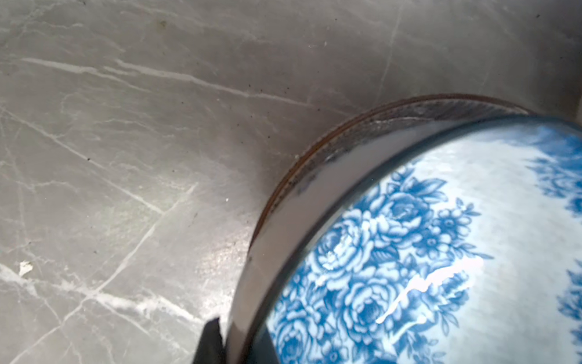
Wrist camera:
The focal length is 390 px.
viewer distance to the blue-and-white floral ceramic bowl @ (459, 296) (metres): 0.15
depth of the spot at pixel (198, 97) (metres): 0.16
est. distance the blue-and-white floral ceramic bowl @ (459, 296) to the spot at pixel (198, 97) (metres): 0.12
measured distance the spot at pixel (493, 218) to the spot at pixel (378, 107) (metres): 0.06
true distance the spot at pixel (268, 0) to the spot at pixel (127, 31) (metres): 0.06
